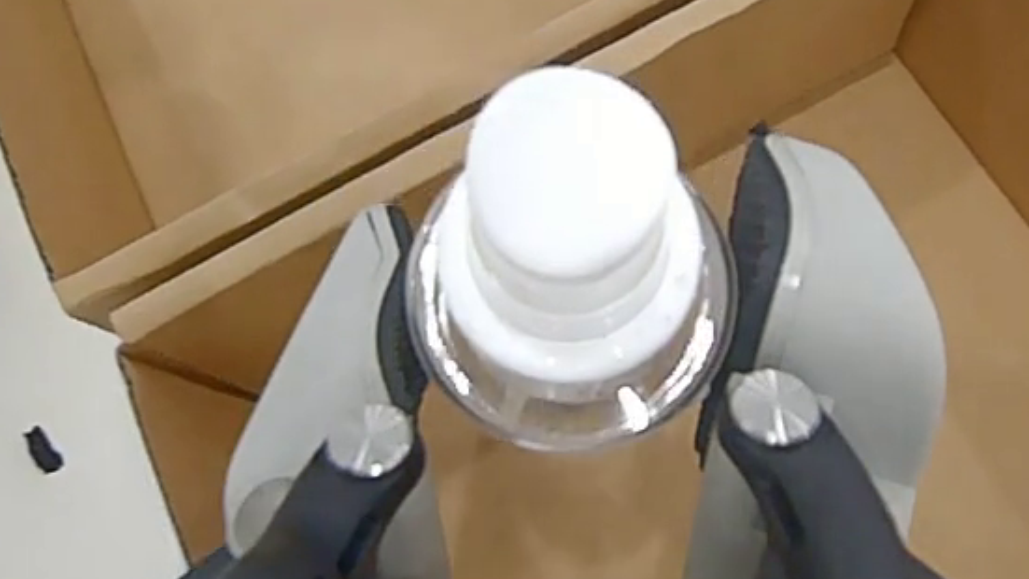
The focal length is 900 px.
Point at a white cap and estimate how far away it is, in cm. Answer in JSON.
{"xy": [570, 245], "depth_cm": 8.3}
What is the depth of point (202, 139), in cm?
26.2
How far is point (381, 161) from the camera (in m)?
0.192
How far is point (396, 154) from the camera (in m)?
0.192
